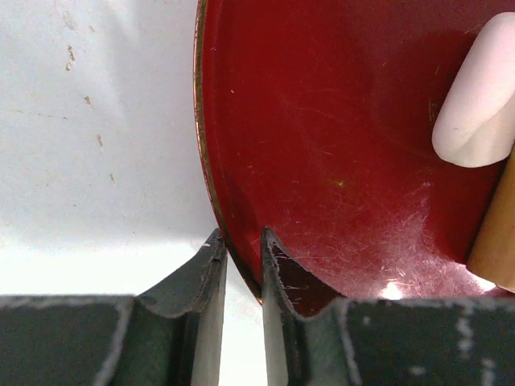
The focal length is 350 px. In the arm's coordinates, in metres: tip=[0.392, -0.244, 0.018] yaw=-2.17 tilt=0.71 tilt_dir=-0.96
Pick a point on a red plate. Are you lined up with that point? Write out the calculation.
Red plate: pixel (324, 74)
Going straight down, the gripper lands at: (244, 237)
Offset right in the picture ≈ 0.035 m
Offset up in the picture ≈ 0.068 m
Picture right, in the arm's axes = (cos(yaw), sin(yaw)) = (cos(-2.17), sin(-2.17)) = (-0.564, -0.826)
Picture up, in the arm's axes = (-sin(yaw), cos(yaw)) = (0.826, -0.564)
Move = offset right × picture right + offset up × picture up = 0.035 × (-0.564, -0.826) + 0.068 × (0.826, -0.564) = (0.036, -0.067) m
New position = tip + move = (0.392, -0.244) + (0.036, -0.067) = (0.428, -0.311) m
Length of the move = √(0.036² + (-0.067)²) = 0.076 m
Lined up (within 0.02 m)? 0.076 ≥ 0.02, so no
